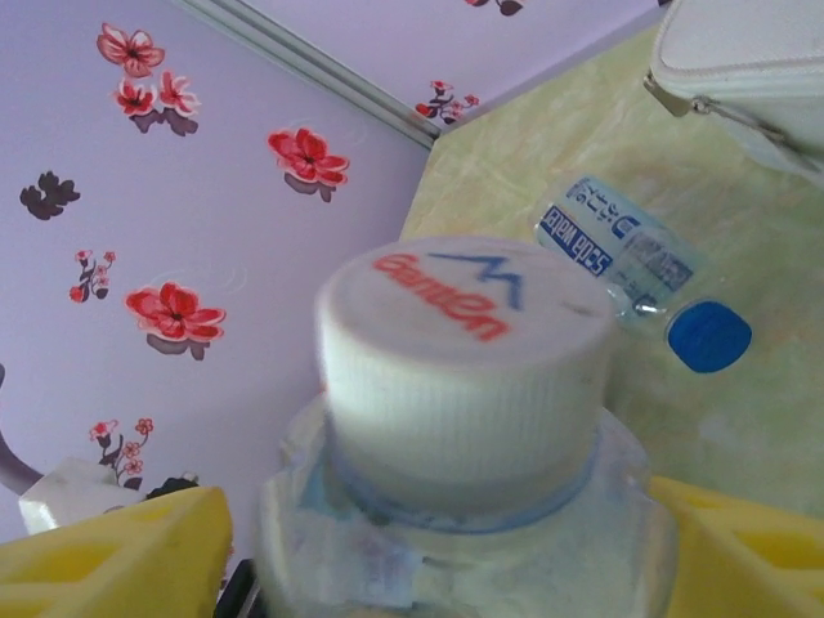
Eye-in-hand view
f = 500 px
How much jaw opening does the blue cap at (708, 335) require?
approx. 1.3 inches
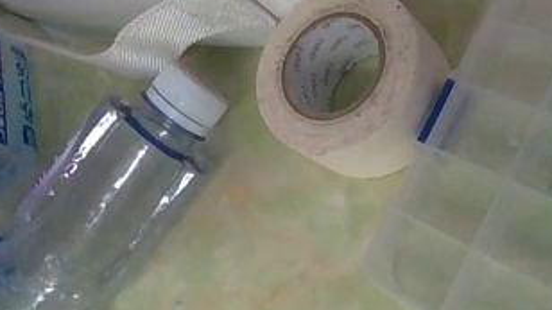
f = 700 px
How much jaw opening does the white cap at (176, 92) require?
approx. 0.7 inches
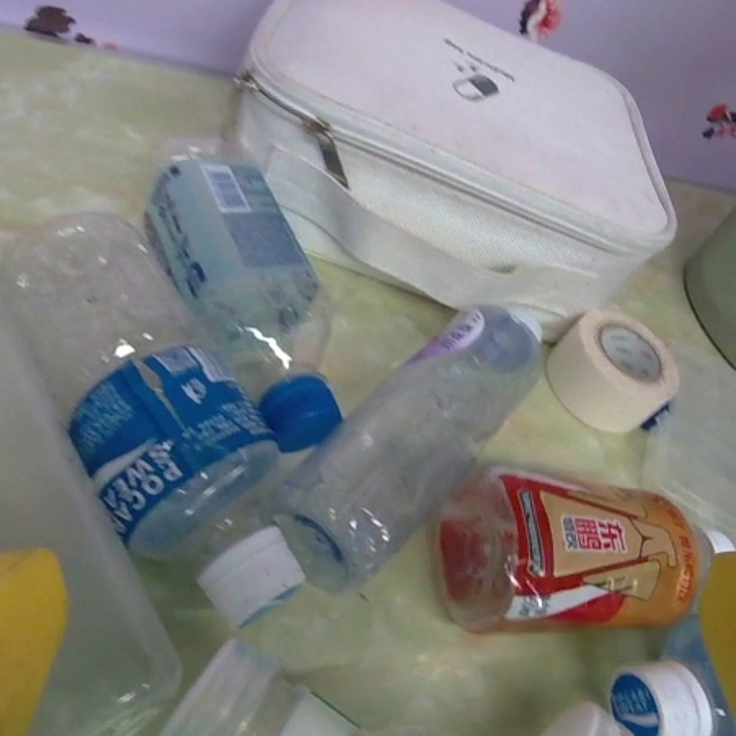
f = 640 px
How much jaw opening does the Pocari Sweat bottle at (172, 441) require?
approx. 2.2 inches
